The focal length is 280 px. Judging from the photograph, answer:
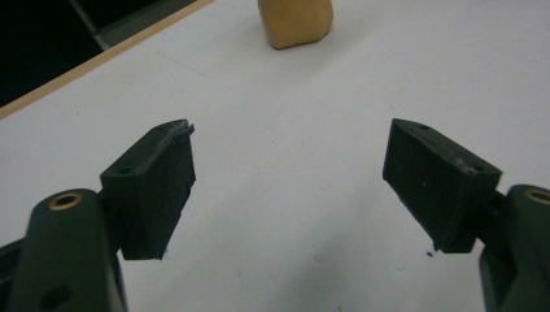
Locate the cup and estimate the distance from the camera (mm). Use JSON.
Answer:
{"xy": [295, 22], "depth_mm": 313}

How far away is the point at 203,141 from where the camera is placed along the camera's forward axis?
266 millimetres

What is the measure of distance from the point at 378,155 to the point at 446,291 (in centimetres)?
10.0

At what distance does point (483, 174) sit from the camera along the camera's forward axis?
7.6 cm

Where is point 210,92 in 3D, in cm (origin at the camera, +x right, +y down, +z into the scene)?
(-7.2, -7.1, 31.5)

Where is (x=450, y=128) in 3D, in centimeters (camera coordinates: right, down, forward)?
(13.9, -2.2, 22.1)

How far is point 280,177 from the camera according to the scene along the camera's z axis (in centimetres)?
22.4

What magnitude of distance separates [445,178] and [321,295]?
0.363 feet

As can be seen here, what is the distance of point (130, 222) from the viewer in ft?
0.254

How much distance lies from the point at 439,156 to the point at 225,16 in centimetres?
43.6

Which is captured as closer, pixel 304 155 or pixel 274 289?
pixel 274 289

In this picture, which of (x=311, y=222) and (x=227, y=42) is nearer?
(x=311, y=222)

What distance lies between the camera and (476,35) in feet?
0.937

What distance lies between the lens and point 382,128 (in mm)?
235

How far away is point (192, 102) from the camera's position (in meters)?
0.309

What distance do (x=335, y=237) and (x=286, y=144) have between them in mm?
92

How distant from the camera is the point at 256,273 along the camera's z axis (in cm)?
17.5

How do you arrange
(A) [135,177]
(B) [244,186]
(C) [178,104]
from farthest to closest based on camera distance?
(C) [178,104] → (B) [244,186] → (A) [135,177]
